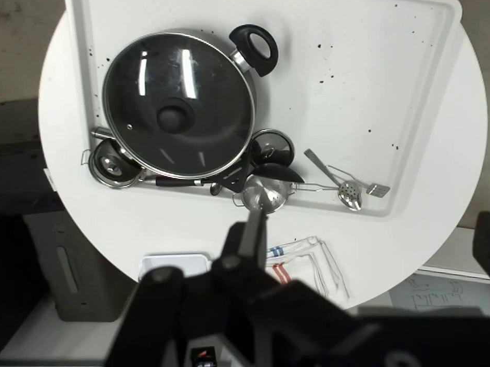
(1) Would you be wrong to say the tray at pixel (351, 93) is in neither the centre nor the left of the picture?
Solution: No
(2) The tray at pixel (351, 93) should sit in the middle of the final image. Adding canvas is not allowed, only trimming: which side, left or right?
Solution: Left
